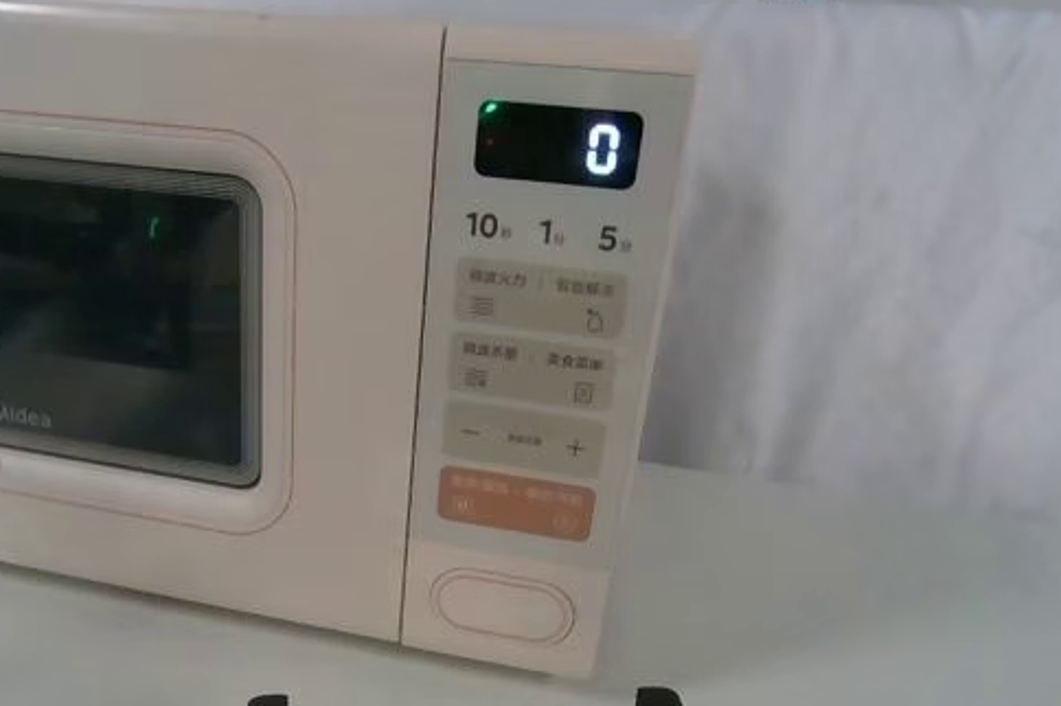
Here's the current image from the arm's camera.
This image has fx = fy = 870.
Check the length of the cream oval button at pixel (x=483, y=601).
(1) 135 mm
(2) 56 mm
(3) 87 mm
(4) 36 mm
(2) 56 mm
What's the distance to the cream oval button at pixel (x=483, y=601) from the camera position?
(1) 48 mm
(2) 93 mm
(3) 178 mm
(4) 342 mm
(4) 342 mm
